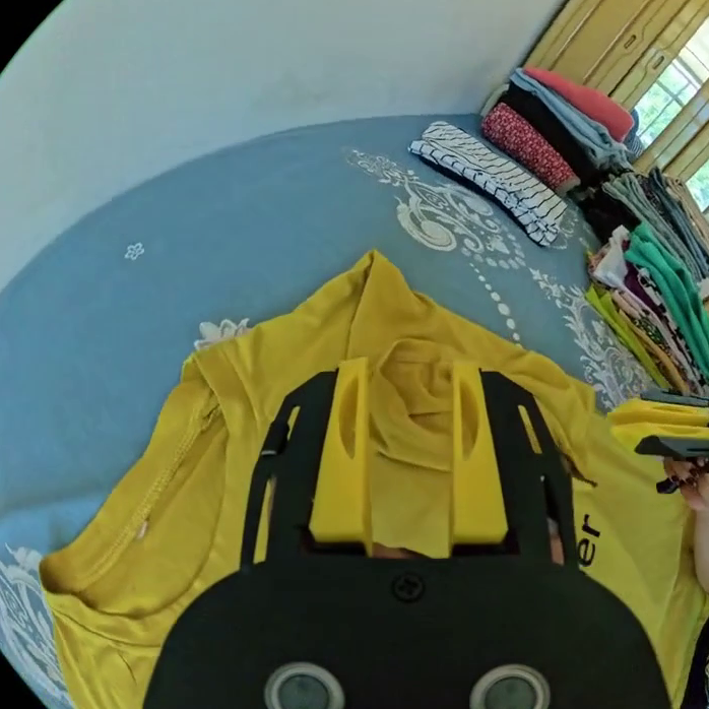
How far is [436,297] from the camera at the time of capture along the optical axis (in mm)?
406

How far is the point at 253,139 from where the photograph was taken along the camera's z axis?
0.515 metres

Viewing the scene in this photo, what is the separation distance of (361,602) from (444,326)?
13.84 inches

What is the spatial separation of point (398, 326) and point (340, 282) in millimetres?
90

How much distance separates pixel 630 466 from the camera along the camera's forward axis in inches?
12.74

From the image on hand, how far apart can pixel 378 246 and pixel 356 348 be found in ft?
0.646

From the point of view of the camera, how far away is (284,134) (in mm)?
550

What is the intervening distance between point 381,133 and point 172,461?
2.822 ft

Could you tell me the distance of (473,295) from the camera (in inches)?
16.84

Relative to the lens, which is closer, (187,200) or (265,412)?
(265,412)

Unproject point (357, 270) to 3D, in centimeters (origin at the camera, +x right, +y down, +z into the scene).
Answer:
(0.1, -10.7, 35.9)

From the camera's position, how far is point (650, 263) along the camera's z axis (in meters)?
0.392

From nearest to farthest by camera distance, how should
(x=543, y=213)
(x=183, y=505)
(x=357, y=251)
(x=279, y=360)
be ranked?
(x=183, y=505), (x=279, y=360), (x=357, y=251), (x=543, y=213)

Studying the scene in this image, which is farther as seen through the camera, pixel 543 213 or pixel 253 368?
pixel 543 213

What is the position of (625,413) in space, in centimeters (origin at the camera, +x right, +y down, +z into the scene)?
(47.6, 10.2, 34.6)

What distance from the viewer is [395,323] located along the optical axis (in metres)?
0.348

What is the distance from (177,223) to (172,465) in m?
0.340

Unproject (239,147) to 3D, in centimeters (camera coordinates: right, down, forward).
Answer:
(-25.8, -42.5, 49.2)

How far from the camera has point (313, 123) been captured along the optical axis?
606 mm

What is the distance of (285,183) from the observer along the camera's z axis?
0.459m

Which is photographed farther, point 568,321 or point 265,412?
point 568,321

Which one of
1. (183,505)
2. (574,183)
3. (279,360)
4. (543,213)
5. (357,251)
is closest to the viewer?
(183,505)

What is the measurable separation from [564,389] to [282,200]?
538mm
